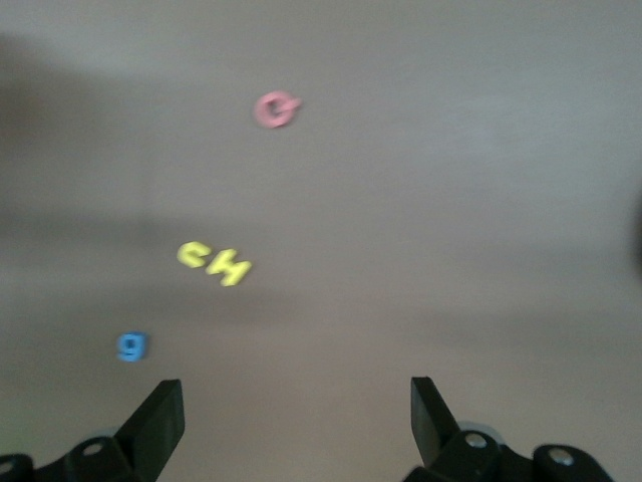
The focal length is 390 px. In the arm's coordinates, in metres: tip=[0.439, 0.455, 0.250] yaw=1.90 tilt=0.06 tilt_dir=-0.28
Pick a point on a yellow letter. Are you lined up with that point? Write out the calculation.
Yellow letter: at (235, 271)
Going straight down, the gripper lands at: (319, 258)
Error right in the image ≈ -0.087 m
Error up in the image ≈ -0.011 m
Image right, in the arm's axes = (cos(yaw), sin(yaw)) = (cos(1.90), sin(1.90)) = (-0.323, 0.946)
Image up, in the arm's axes = (-sin(yaw), cos(yaw)) = (-0.946, -0.323)
Move = error right · image right + error up · image up = -0.087 · (-0.323, 0.946) + (-0.011) · (-0.946, -0.323) = (0.039, -0.079) m
Target = tip + move = (0.439, 0.455) + (0.039, -0.079) = (0.478, 0.376) m
Length of the move = √(0.039² + (-0.079)²) = 0.088 m
Lined up (within 0.02 m)? 0.088 ≥ 0.02, so no
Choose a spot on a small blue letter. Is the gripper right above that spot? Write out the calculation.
Small blue letter: at (132, 343)
Going straight down, the gripper lands at: (319, 258)
Error right in the image ≈ -0.210 m
Error up in the image ≈ -0.095 m
Image right, in the arm's axes = (cos(yaw), sin(yaw)) = (cos(1.90), sin(1.90)) = (-0.323, 0.946)
Image up, in the arm's axes = (-sin(yaw), cos(yaw)) = (-0.946, -0.323)
Move = error right · image right + error up · image up = -0.210 · (-0.323, 0.946) + (-0.095) · (-0.946, -0.323) = (0.158, -0.168) m
Target = tip + move = (0.439, 0.455) + (0.158, -0.168) = (0.597, 0.287) m
Length of the move = √(0.158² + (-0.168)²) = 0.231 m
Lined up (within 0.02 m)? 0.231 ≥ 0.02, so no
